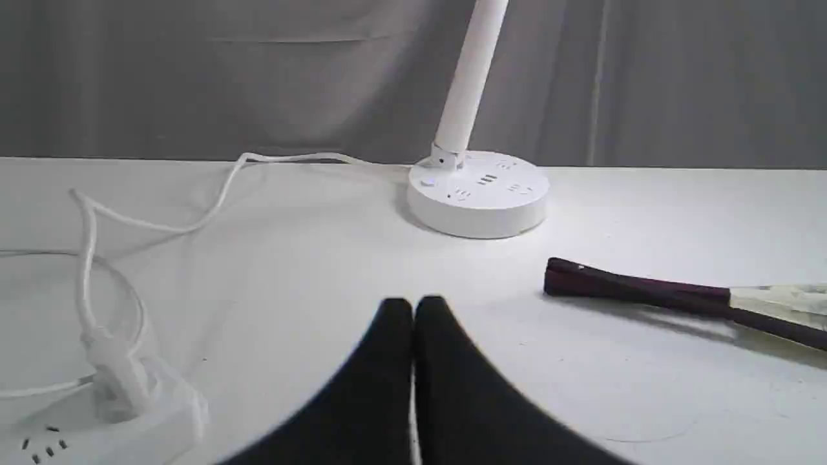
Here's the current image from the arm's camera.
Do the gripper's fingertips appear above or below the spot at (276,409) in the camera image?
In the camera image, the gripper's fingertips are above the spot at (276,409).

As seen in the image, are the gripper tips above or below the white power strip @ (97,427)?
In the image, the gripper tips are above the white power strip @ (97,427).

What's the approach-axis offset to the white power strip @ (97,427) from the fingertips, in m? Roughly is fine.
The approach depth from the fingertips to the white power strip @ (97,427) is about 0.15 m.

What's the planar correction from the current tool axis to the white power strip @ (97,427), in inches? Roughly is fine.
To line the gripper up with the white power strip @ (97,427) in its own frame, it should move 7 in to the left and 6 in down.

